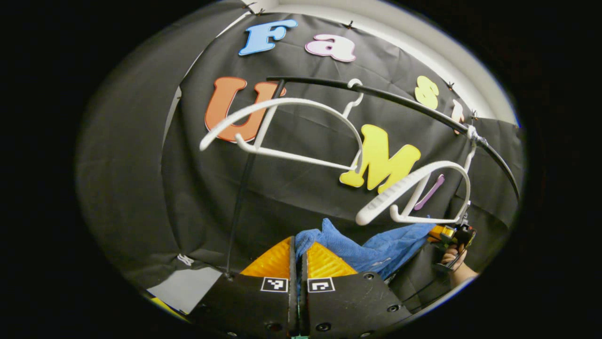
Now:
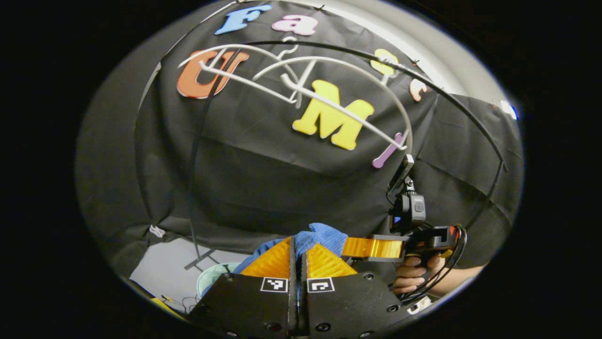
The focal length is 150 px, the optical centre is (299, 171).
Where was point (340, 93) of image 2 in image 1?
[389, 139]
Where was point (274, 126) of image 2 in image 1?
[320, 178]
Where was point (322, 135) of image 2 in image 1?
[369, 187]
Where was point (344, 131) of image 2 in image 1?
[391, 180]
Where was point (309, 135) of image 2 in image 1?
[356, 188]
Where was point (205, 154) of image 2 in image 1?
[243, 203]
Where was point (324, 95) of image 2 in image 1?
[373, 142]
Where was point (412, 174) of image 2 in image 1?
[448, 214]
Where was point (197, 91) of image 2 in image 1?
[230, 133]
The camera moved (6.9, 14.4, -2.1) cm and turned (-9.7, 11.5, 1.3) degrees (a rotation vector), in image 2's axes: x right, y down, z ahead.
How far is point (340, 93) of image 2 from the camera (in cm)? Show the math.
In image 1: (389, 139)
Lens distortion: too large to triangulate
Depth: about 56.0 cm
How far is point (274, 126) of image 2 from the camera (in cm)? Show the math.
In image 1: (320, 178)
Lens distortion: too large to triangulate
Depth: about 57.3 cm
